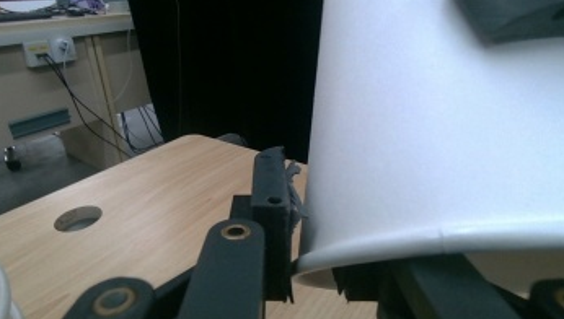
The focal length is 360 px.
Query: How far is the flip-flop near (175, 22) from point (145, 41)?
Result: Can't see any flip-flop.
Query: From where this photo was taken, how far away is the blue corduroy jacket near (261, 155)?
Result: Can't see any blue corduroy jacket.
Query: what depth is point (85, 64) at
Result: Approximately 139.7 centimetres.
